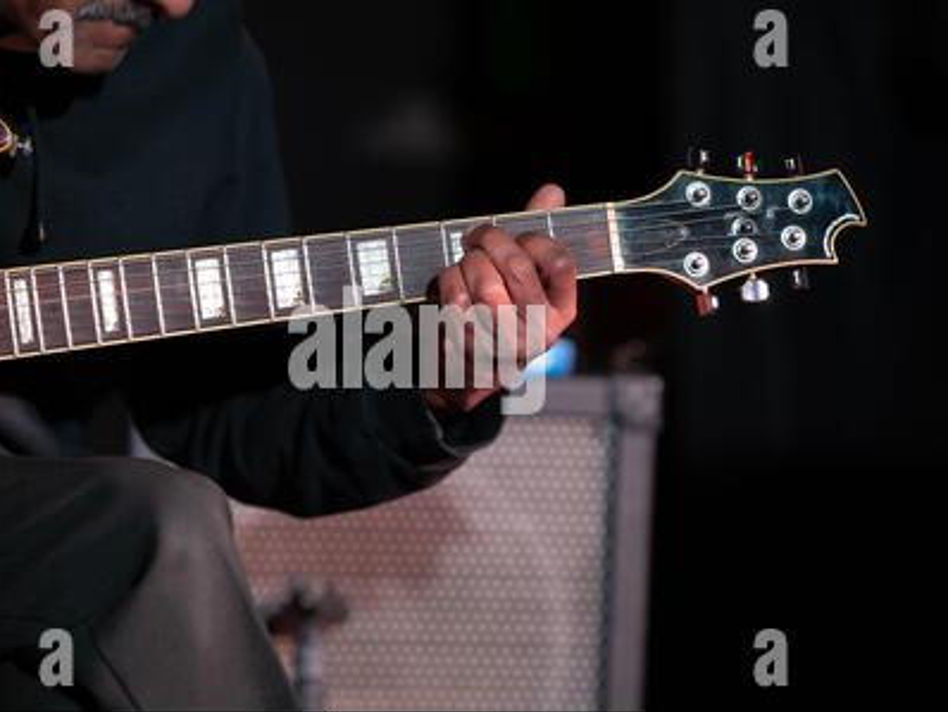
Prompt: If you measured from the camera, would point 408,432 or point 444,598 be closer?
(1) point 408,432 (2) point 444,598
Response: 1

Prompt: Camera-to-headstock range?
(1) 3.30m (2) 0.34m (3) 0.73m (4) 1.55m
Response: 4

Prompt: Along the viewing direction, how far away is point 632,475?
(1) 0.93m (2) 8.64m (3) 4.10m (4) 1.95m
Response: 4

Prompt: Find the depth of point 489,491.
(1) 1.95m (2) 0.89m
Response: 1

